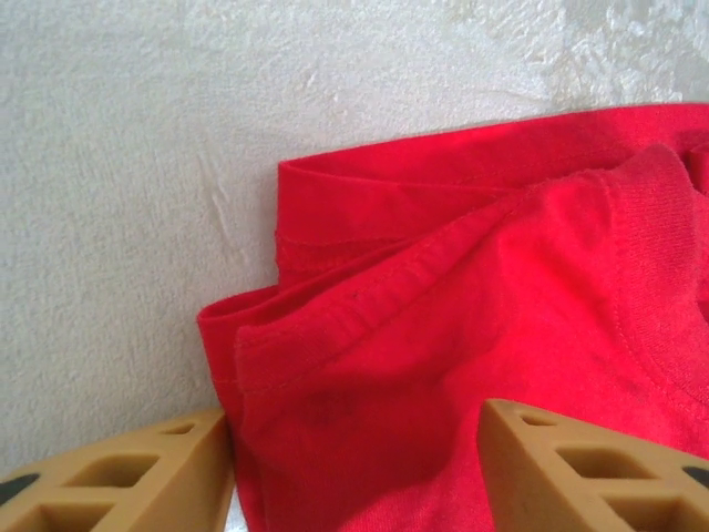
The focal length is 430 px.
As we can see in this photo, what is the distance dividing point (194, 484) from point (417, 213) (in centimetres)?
7.0

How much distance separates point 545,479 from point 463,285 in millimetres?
42

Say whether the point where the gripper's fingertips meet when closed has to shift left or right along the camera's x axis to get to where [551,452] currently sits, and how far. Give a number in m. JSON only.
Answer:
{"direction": "right", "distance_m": 0.031}

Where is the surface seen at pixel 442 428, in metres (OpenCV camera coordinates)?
(0.020, 0.036, 0.094)

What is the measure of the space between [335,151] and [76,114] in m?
0.052

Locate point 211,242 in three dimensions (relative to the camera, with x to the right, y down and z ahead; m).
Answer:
(-0.029, -0.004, 0.090)

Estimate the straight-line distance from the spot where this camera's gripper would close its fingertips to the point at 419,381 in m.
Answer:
0.017

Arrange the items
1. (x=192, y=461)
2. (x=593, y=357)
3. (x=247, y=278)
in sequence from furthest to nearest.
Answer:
1. (x=593, y=357)
2. (x=247, y=278)
3. (x=192, y=461)

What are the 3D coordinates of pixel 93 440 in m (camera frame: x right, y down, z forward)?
(-0.051, 0.035, 0.084)

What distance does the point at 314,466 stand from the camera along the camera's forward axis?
81mm

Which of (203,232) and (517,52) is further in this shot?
(517,52)

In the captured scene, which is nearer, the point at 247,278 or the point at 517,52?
the point at 247,278

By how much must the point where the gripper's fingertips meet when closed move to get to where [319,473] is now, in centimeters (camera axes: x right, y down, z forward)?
(-0.7, 0.6, -1.2)

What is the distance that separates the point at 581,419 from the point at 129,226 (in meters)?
0.121

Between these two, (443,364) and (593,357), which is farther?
(593,357)

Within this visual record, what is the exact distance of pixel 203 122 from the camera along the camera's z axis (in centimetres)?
8.8

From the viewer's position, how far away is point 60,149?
3.10 inches

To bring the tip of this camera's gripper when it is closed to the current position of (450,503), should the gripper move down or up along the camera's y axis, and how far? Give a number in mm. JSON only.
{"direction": "down", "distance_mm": 20}

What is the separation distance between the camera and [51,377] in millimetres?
81

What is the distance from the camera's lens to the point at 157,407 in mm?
88

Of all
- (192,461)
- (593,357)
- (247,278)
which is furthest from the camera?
(593,357)

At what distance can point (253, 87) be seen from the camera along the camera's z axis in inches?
3.61

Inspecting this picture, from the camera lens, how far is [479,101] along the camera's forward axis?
4.52 inches

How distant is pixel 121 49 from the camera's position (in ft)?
0.267

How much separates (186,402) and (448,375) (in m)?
0.057

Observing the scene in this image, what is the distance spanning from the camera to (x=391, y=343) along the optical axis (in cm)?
8.6
